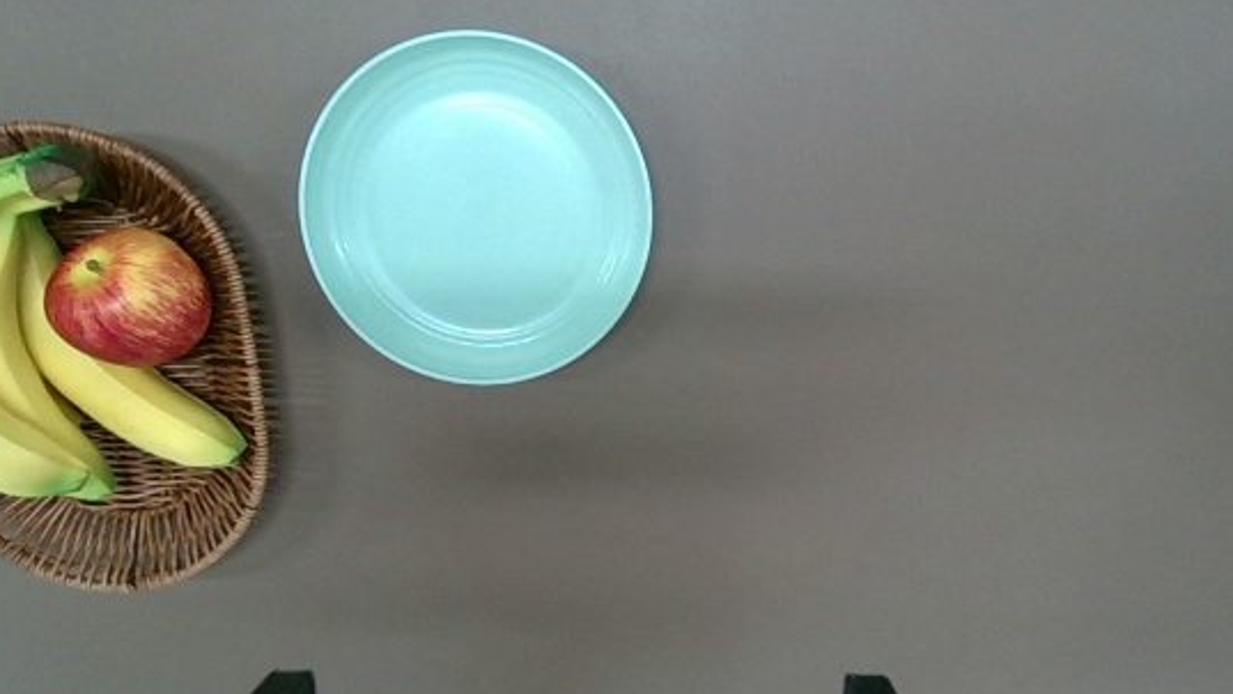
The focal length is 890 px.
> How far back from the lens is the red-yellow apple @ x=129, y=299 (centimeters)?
45.8
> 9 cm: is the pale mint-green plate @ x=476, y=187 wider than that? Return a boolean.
true
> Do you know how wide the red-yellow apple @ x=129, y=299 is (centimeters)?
7.7
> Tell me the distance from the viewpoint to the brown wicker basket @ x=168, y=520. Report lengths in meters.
0.561
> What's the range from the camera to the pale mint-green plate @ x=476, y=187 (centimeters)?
51.7
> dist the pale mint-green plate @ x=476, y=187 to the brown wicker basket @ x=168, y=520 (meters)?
0.290
